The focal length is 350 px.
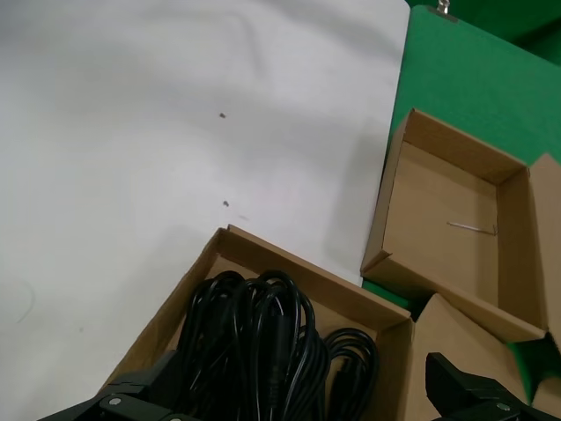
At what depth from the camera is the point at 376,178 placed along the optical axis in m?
0.446

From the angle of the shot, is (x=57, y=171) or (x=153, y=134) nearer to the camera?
(x=57, y=171)

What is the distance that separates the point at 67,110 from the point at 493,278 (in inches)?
20.90

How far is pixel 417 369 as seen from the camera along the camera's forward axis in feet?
0.914

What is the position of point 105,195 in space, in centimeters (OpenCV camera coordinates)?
(-17.2, -1.5, 33.8)

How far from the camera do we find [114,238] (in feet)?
1.047

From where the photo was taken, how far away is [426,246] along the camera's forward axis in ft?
1.358

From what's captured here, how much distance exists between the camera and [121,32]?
0.458 metres

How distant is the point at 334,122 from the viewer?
0.480 meters

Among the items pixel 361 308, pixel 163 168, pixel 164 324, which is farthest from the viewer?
pixel 163 168

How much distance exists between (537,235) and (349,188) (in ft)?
0.746

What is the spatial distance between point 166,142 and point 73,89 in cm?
12.3

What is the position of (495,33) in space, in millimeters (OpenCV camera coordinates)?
(751, -621, 1191)

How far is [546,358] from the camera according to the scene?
368 mm

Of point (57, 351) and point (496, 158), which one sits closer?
point (57, 351)

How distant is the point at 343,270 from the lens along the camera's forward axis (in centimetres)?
36.4

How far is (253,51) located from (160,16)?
141mm
